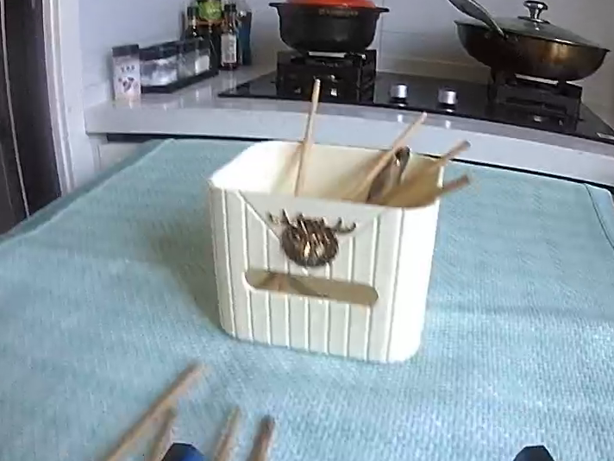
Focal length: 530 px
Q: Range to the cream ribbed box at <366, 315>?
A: 37.6 cm
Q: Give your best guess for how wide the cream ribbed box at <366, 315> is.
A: 15.5 cm
